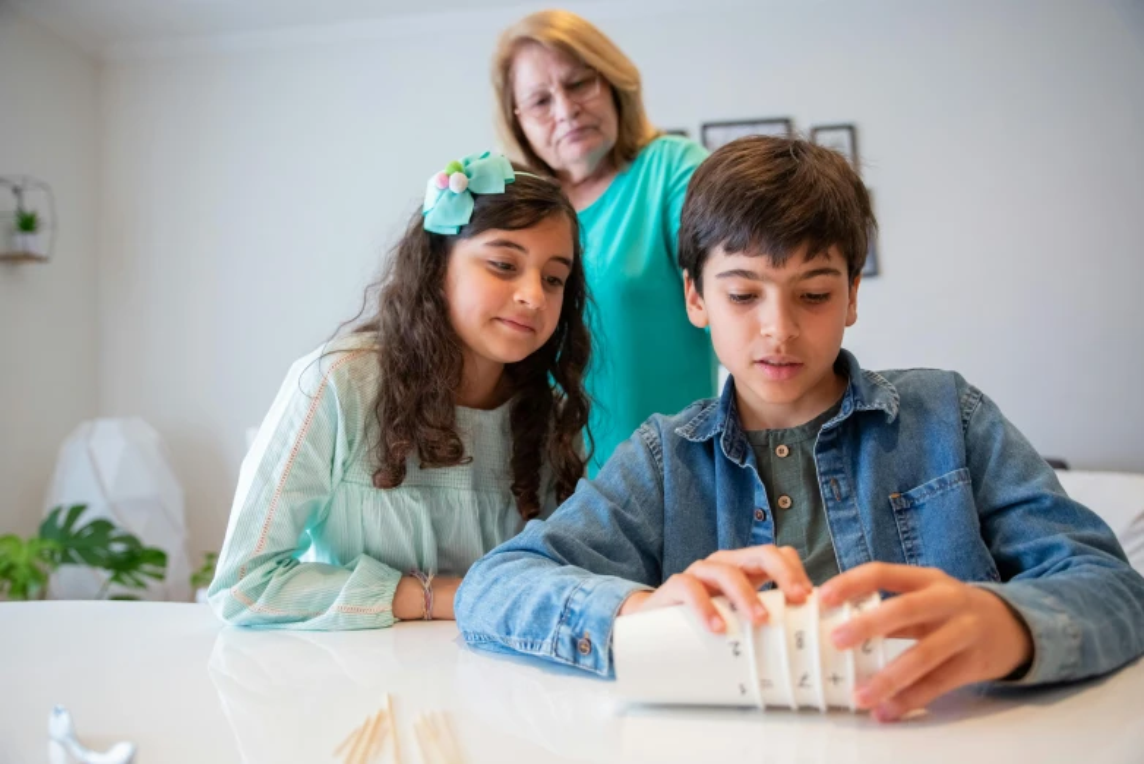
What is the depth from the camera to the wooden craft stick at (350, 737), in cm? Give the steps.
Opposite edges: (334, 753), (368, 721)
Real span across the view ≈ 3.4 cm
Span in pixels = √((368 − 334)² + (753 − 721)²) = 47 px
Focal length ≈ 900 px
Depth = focal length × real span / span in pixels = 900 × 3.4 / 47 = 65.1 cm
